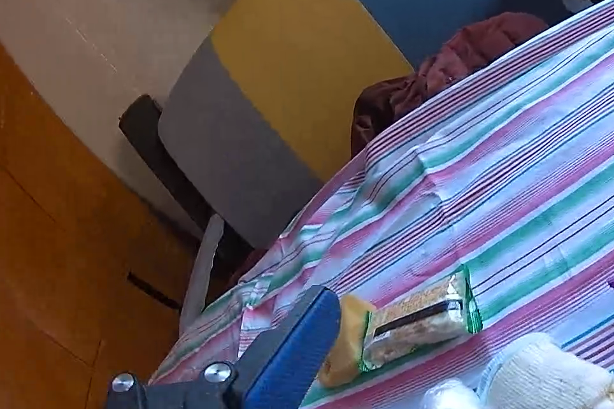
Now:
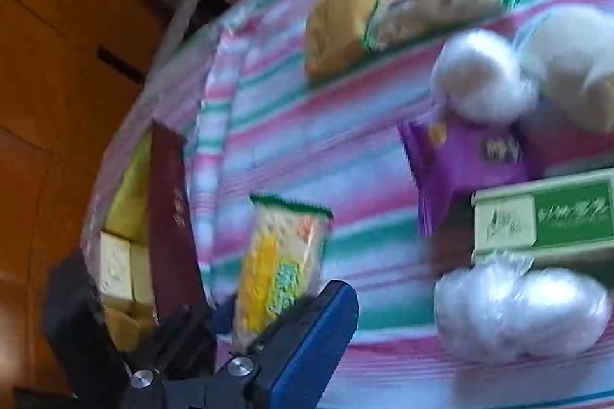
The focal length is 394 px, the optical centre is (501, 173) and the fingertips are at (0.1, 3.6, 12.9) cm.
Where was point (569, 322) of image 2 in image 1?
out of view
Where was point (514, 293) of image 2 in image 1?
out of view
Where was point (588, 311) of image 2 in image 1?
out of view
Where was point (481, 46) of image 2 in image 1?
[450, 408]
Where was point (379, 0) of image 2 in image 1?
[369, 313]
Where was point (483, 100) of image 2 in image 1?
out of view
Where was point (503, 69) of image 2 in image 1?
out of view
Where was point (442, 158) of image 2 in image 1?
out of view
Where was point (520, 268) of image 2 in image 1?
out of view
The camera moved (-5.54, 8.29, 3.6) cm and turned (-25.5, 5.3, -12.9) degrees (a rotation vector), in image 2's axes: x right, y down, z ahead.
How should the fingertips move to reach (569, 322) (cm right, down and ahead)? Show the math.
Same point in image 1: out of view, so can't triangulate
Depth by eye: about 13.6 cm
Right of the camera: about 2.5 cm
Down from the camera: about 5.5 cm
From the fingertips = (right, down, depth) - fingertips = (2.5, 5.5, 13.6) - (0.1, 3.6, 12.9) = (2.4, 1.9, 0.7) cm
Between the fingers? no
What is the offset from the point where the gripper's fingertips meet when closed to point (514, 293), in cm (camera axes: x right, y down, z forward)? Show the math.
Same point in image 1: out of view, so can't triangulate
Depth by eye: about 14.2 cm
Right of the camera: about 0.5 cm
Down from the camera: about 4.5 cm
From the fingertips = (right, down, depth) - fingertips = (0.5, 4.5, 14.2) - (0.1, 3.6, 12.9) = (0.4, 0.9, 1.3) cm
Between the fingers? maybe
